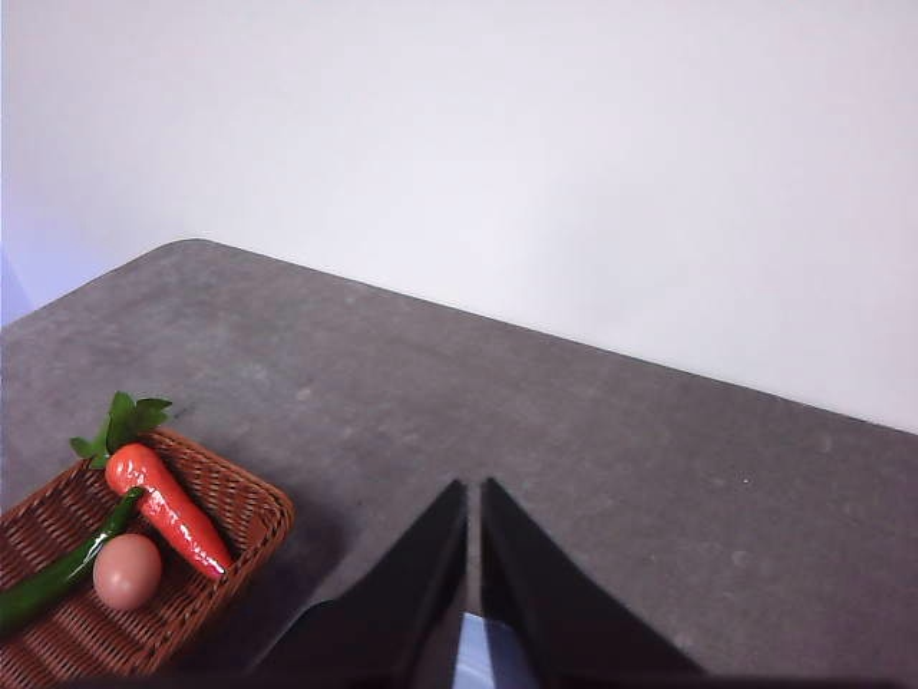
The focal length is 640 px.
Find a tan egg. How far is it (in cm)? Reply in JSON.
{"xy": [125, 569], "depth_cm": 43.4}
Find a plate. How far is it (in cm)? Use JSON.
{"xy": [474, 663], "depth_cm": 41.1}
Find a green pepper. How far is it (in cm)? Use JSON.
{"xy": [59, 572], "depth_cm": 44.4}
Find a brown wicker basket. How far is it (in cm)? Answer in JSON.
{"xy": [257, 540], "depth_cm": 45.3}
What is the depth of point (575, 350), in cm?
69.8
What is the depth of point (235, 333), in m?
0.77
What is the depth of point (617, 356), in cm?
68.6
